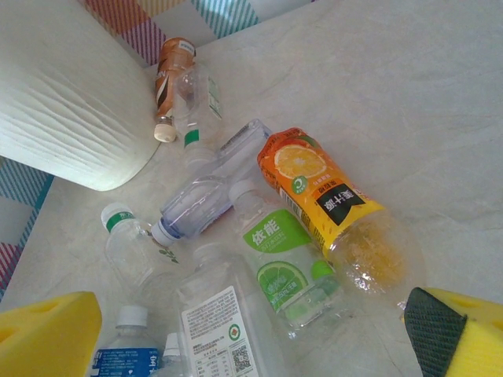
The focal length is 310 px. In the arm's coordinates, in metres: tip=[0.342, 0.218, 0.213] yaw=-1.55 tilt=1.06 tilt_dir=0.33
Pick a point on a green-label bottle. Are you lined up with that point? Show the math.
Green-label bottle: at (279, 259)
Going straight down, the gripper lands at: (374, 340)
Error right in the image ≈ -0.053 m
Error up in the image ≈ 0.059 m
Image right, in the arm's axes = (cos(yaw), sin(yaw)) = (cos(-1.55), sin(-1.55)) = (0.021, -1.000)
Image up, in the arm's axes = (-sin(yaw), cos(yaw)) = (1.000, 0.021)
Move = error right × image right + error up × image up = -0.053 × (0.021, -1.000) + 0.059 × (1.000, 0.021) = (0.058, 0.054) m
New position = tip + move = (0.342, 0.218) + (0.058, 0.054) = (0.400, 0.272) m
Distance to move = √(0.058² + 0.054²) = 0.079 m
Lined up (within 0.02 m)? 0.079 ≥ 0.02, so no
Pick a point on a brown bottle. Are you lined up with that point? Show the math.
Brown bottle: at (171, 78)
Going straight down, the gripper lands at: (374, 340)
Error right in the image ≈ -0.211 m
Error up in the image ≈ 0.364 m
Image right, in the arm's axes = (cos(yaw), sin(yaw)) = (cos(-1.55), sin(-1.55)) = (0.021, -1.000)
Image up, in the arm's axes = (-sin(yaw), cos(yaw)) = (1.000, 0.021)
Move = error right × image right + error up × image up = -0.211 × (0.021, -1.000) + 0.364 × (1.000, 0.021) = (0.360, 0.219) m
New position = tip + move = (0.342, 0.218) + (0.360, 0.219) = (0.702, 0.437) m
Distance to move = √(0.360² + 0.219²) = 0.421 m
Lined up (within 0.02 m)? 0.421 ≥ 0.02, so no
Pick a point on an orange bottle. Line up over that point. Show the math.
Orange bottle: at (330, 204)
Going straight down, the gripper lands at: (374, 340)
Error right in the image ≈ -0.004 m
Error up in the image ≈ 0.094 m
Image right, in the arm's axes = (cos(yaw), sin(yaw)) = (cos(-1.55), sin(-1.55)) = (0.021, -1.000)
Image up, in the arm's axes = (-sin(yaw), cos(yaw)) = (1.000, 0.021)
Move = error right × image right + error up × image up = -0.004 × (0.021, -1.000) + 0.094 × (1.000, 0.021) = (0.094, 0.006) m
New position = tip + move = (0.342, 0.218) + (0.094, 0.006) = (0.436, 0.224) m
Distance to move = √(0.094² + 0.006²) = 0.094 m
Lined up already (within 0.02 m)? 0.094 ≥ 0.02, so no
